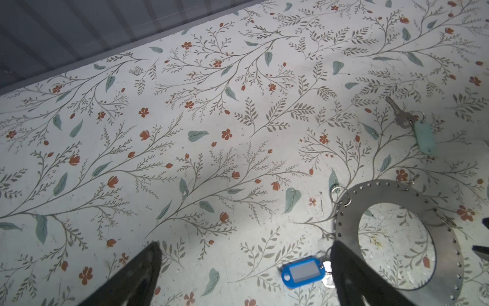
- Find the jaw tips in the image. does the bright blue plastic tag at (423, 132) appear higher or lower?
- Higher.
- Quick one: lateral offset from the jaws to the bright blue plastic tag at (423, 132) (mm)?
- 256mm right.
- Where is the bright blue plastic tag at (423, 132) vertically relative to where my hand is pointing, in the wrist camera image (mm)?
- 4mm up.
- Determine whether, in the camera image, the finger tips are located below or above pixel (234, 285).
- Above.
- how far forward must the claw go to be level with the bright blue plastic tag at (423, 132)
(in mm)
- 165mm.
